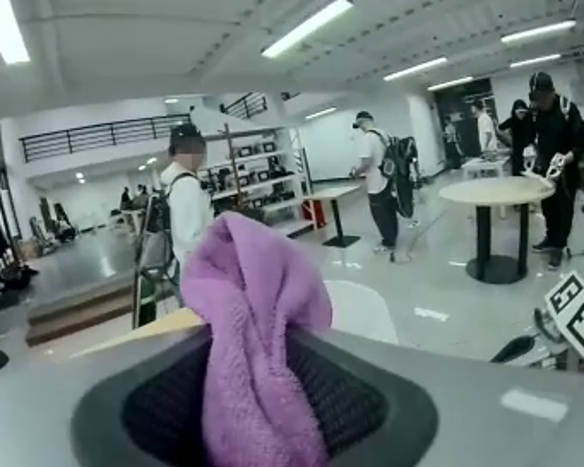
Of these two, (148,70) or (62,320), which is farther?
(148,70)

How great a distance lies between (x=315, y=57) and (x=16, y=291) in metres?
6.054

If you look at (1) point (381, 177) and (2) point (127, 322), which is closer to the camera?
(2) point (127, 322)

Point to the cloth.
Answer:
(257, 394)

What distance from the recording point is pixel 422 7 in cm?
250.5

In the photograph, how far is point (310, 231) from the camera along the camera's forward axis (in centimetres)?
440.9

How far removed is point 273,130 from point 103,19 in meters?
2.897

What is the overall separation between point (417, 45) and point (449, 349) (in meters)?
4.798

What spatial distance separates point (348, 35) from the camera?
3134mm

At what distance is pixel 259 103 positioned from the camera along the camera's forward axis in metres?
4.527

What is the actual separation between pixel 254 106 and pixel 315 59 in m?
1.470

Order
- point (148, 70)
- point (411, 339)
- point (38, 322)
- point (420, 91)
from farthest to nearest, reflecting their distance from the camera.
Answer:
point (420, 91) > point (148, 70) > point (38, 322) > point (411, 339)

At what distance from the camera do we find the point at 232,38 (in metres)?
2.429

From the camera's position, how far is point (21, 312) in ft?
6.850

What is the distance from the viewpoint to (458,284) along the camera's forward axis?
213.9 cm

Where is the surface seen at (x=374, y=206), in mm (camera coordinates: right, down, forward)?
(981, -311, 3058)

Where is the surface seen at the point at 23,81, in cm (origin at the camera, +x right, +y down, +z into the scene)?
(-295.2, -163.7, 161.6)

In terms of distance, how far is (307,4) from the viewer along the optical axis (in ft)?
6.849
